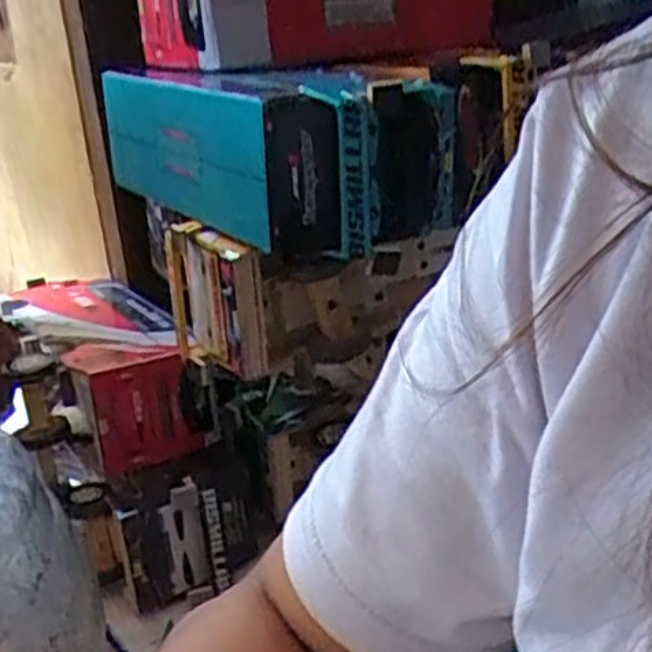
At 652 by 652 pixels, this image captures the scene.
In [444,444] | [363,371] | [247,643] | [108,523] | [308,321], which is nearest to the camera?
[444,444]

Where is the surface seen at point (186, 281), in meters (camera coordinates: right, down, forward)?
(-0.117, -0.037, 0.760)

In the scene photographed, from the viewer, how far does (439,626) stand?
0.929 ft

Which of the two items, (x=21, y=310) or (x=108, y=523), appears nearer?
(x=108, y=523)

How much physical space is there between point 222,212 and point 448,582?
49.2 cm

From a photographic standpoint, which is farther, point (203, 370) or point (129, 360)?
point (129, 360)

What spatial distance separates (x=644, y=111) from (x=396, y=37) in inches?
27.70

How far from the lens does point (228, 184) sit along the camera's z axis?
0.72 metres

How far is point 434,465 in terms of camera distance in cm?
27.5

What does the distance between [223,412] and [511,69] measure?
43.0 centimetres

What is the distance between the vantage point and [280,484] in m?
0.89

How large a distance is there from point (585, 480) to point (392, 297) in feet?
1.95

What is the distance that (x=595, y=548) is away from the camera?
0.23 m

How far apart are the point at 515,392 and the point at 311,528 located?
100 millimetres

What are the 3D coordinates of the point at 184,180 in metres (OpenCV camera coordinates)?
(-0.116, -0.119, 0.741)

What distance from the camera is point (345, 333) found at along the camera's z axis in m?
0.77

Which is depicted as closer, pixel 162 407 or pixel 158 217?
pixel 162 407

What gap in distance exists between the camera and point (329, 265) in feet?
2.30

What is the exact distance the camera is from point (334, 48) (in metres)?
0.85

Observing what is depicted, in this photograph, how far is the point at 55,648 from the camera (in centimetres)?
39.5

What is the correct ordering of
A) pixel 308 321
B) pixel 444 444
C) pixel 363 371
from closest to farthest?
pixel 444 444 → pixel 308 321 → pixel 363 371

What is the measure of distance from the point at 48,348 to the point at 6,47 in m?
0.70

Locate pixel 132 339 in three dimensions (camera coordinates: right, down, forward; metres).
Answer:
(-0.198, 0.013, 0.922)
